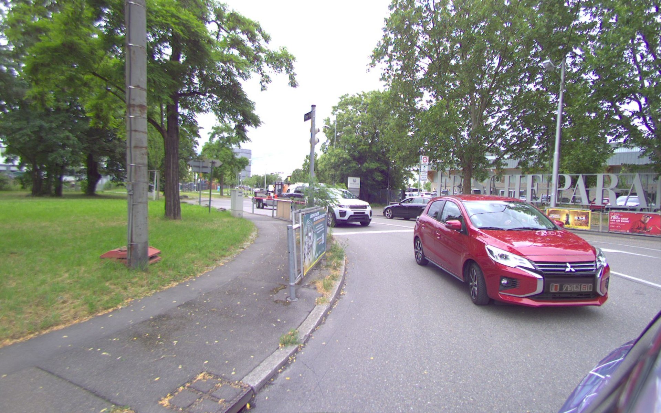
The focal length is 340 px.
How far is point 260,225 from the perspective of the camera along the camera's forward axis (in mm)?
11886

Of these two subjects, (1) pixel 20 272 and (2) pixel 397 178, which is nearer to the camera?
(1) pixel 20 272

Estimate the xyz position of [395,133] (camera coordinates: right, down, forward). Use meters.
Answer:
(6.10, -5.90, 30.12)

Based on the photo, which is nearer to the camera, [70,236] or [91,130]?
[70,236]

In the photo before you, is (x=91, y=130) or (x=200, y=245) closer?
(x=200, y=245)

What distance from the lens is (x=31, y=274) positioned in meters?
4.69

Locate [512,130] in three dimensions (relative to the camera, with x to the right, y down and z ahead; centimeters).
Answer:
(1605, -598, 2951)

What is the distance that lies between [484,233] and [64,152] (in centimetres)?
2322

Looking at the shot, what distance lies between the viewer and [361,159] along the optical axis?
40358 millimetres

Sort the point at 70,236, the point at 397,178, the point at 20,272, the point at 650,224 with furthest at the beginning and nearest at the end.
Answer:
the point at 397,178
the point at 650,224
the point at 70,236
the point at 20,272

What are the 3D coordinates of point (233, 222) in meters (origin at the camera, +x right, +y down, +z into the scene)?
(-3.04, 0.62, 11.23)

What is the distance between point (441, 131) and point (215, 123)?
51.6 ft

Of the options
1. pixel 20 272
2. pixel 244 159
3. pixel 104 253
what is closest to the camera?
pixel 20 272

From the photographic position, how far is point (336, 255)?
282 inches

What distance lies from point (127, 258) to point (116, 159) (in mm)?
26647

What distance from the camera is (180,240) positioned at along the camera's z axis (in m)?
7.08

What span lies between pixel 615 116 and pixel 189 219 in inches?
909

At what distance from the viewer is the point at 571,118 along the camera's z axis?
1001 inches

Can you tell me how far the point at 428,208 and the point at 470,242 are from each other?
7.08ft

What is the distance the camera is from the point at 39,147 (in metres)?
21.2

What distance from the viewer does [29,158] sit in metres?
23.3

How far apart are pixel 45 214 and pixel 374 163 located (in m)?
29.7

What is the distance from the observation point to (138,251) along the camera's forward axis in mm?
4979
